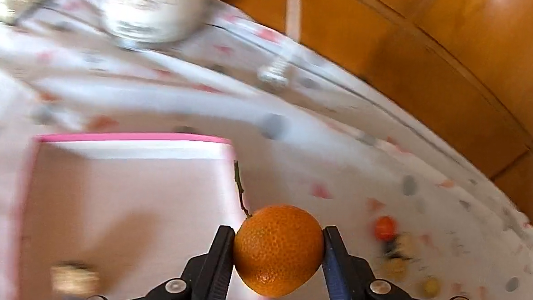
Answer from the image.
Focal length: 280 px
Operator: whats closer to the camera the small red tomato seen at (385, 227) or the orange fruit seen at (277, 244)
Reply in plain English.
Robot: Of the orange fruit seen at (277, 244) and the small red tomato seen at (385, 227), the one nearer the lens is the orange fruit.
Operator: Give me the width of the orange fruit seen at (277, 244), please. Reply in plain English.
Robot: The true width of the orange fruit seen at (277, 244) is 1.4 inches.
